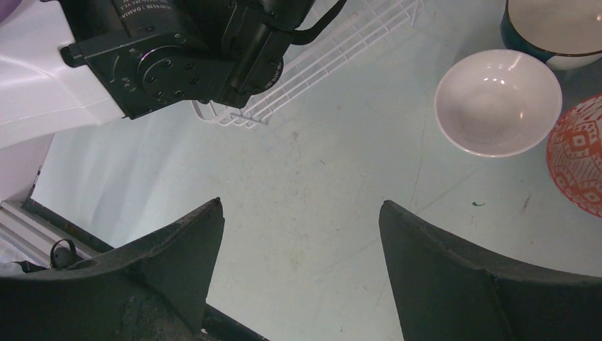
1. distance left right from fingers to the red-and-white patterned bowl at (573, 155)? Round it. Tell me briefly.
Looks like 27 cm to the right.
2. What's the distance from my viewpoint to the red-and-white patterned bowl at (573, 155)? Round it. Tell me briefly.
Around 30 cm.
3. Quick sanity check: is the white bowl at (498, 95) closer than 60 cm to the end effector tips? True or false?
True
